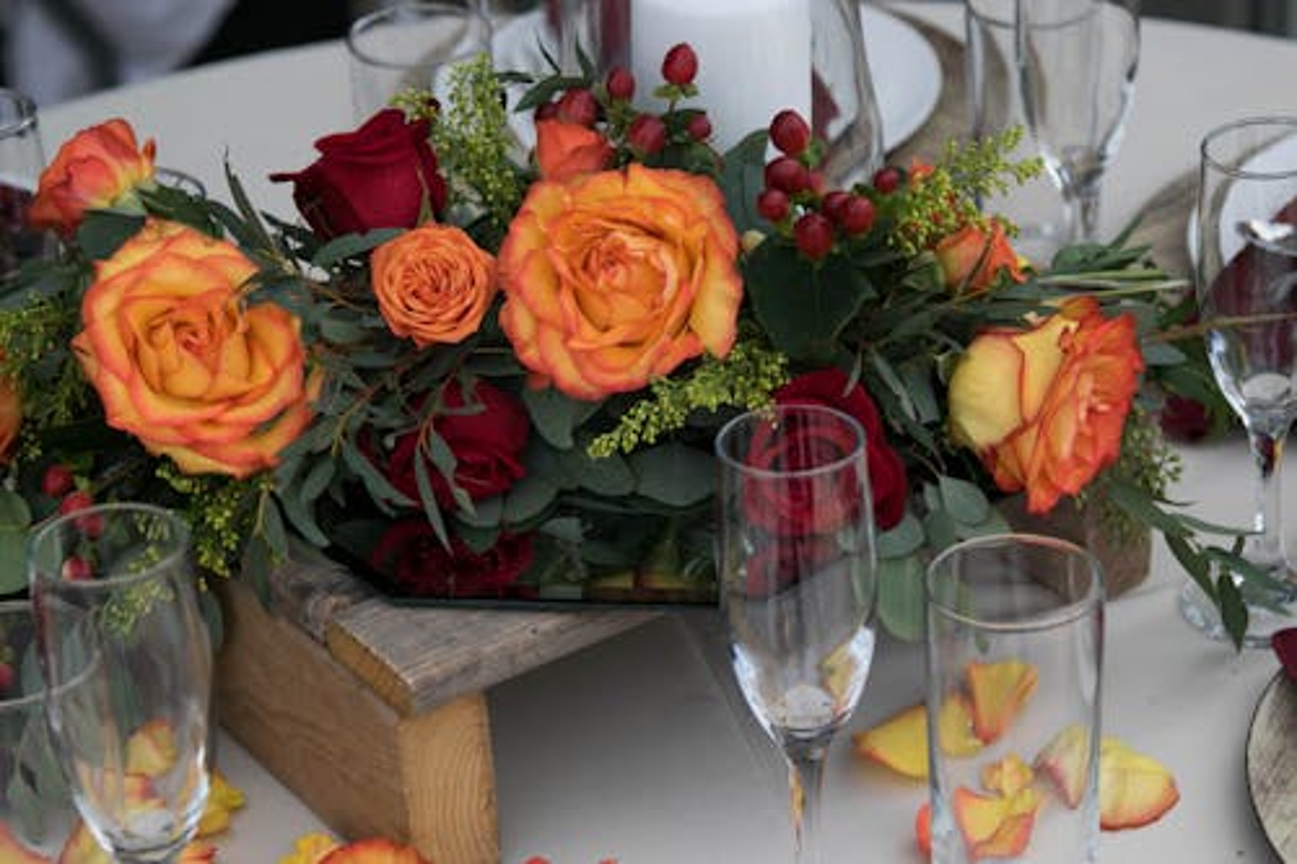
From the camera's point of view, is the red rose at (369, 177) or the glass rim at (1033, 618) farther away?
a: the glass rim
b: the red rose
b
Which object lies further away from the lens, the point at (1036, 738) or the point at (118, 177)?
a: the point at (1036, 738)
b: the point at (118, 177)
b
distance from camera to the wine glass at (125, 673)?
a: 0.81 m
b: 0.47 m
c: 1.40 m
c
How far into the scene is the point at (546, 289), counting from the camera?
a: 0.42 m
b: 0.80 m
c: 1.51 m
c
